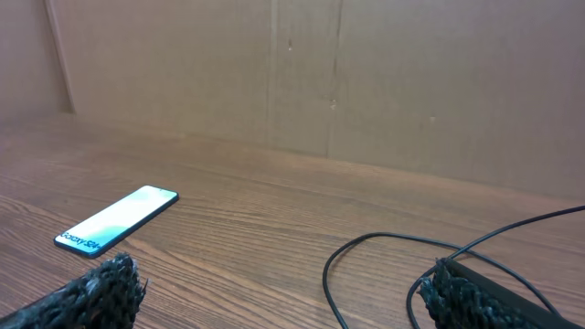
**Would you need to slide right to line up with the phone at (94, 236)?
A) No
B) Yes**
A

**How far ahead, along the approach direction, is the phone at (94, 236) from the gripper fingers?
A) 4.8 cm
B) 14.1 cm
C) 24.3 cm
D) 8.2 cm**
C

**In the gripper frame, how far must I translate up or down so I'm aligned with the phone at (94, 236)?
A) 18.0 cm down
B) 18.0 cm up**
A

